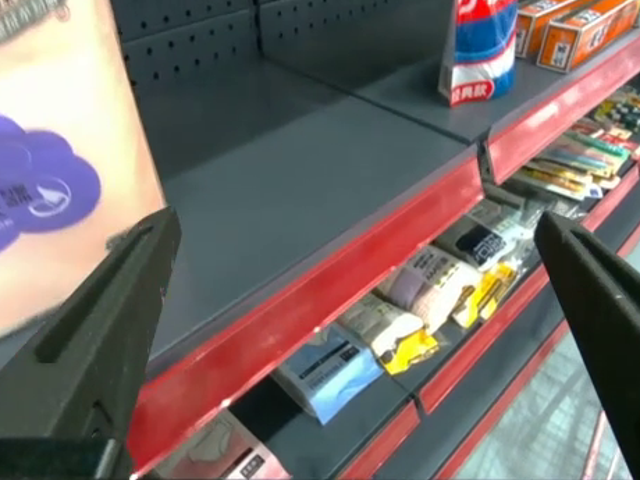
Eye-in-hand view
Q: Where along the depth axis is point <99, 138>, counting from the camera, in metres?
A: approx. 0.224 m
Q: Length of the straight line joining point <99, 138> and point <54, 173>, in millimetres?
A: approx. 26 mm
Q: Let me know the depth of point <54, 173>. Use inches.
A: approx. 8.6 in
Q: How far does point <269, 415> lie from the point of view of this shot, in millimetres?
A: approx. 646 mm
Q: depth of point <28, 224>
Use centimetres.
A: approx. 22.6 cm
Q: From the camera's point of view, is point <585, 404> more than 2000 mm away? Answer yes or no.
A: no
